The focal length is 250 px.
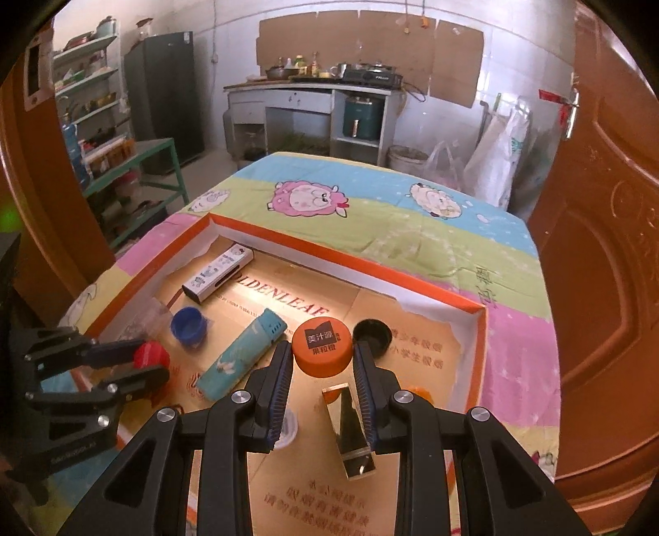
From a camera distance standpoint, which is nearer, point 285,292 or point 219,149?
point 285,292

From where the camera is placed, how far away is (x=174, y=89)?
1.558 metres

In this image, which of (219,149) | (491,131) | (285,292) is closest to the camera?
(285,292)

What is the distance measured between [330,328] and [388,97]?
147.7 cm

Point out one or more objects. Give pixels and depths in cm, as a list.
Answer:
- orange cap (322, 349): 11.6 cm

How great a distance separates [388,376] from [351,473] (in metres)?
0.076

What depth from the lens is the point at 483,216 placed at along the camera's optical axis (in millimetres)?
351

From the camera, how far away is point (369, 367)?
0.098 m

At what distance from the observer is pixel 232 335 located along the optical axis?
193 mm

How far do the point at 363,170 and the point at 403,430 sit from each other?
0.444 meters

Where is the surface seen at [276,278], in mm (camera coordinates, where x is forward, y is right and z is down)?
(239, -46, -4)

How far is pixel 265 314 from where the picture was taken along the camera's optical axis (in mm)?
189

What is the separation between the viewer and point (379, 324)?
0.630 feet

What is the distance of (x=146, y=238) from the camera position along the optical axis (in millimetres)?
285

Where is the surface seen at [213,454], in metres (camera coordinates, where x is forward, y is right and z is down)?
(0.052, -0.030, 0.047)

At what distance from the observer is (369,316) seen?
0.692ft

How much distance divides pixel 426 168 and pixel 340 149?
0.724 metres

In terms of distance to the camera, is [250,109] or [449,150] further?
[250,109]
